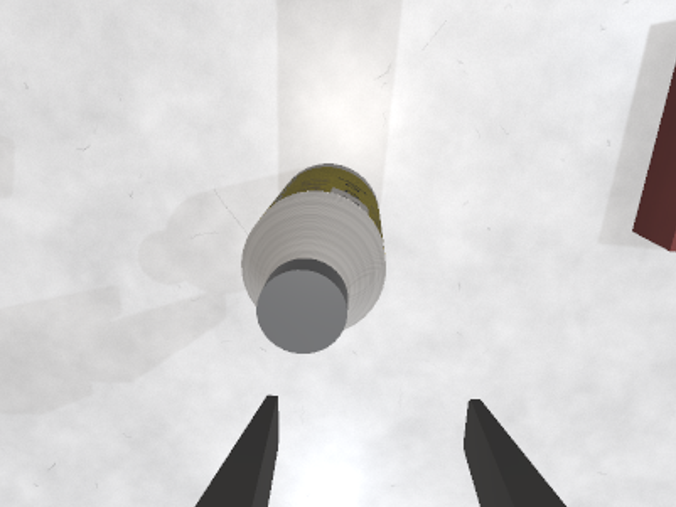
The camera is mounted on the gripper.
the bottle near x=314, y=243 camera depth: 7.9 in
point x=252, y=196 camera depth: 12.9 in
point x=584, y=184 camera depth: 12.5 in
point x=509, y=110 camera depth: 12.1 in
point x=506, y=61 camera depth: 11.8 in
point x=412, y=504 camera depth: 15.2 in
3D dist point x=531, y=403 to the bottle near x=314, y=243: 9.1 in
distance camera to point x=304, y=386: 14.3 in
